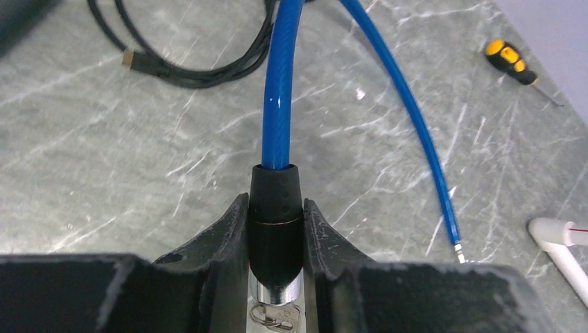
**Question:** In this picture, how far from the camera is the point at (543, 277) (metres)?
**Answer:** 0.452 m

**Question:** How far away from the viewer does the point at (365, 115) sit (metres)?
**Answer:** 0.328 m

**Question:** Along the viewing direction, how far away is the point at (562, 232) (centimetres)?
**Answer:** 39.3 cm

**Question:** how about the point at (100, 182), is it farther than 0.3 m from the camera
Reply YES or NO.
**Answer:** NO

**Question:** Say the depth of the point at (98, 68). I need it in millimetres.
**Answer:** 228 mm

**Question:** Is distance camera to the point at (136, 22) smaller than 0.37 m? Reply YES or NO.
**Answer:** YES

